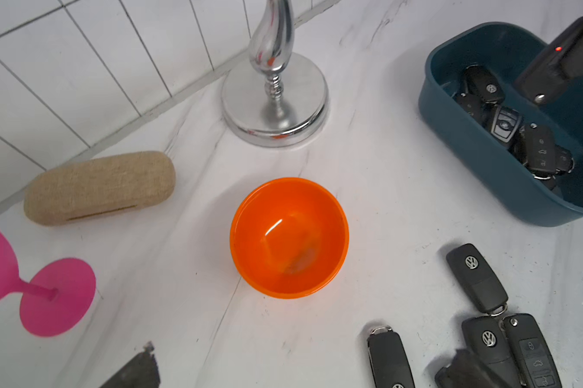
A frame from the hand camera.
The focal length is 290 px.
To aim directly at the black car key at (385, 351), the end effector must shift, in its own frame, down.
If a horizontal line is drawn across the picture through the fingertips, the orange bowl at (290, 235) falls above it.
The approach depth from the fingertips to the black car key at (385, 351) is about 11.4 centimetres.
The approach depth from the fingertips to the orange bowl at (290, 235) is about 19.9 centimetres.
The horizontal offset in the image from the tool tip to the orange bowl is 0.4 centimetres left.
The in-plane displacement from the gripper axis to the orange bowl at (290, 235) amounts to 0.4 centimetres left and 8.8 centimetres down.
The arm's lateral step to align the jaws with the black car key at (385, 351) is 8.3 centimetres right.
